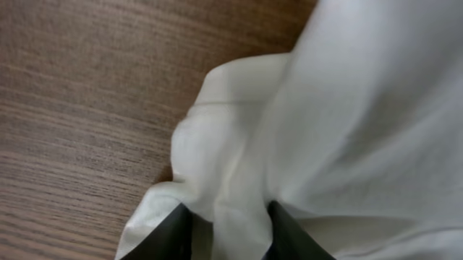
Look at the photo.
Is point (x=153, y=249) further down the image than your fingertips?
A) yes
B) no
A) yes
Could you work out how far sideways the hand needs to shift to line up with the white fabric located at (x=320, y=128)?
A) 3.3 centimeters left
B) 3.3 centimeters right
B) 3.3 centimeters right
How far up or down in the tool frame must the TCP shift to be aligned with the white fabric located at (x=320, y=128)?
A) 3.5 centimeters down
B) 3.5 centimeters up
B) 3.5 centimeters up
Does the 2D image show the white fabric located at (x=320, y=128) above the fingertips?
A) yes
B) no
A) yes
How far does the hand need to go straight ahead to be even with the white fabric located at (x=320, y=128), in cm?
0.6 centimeters
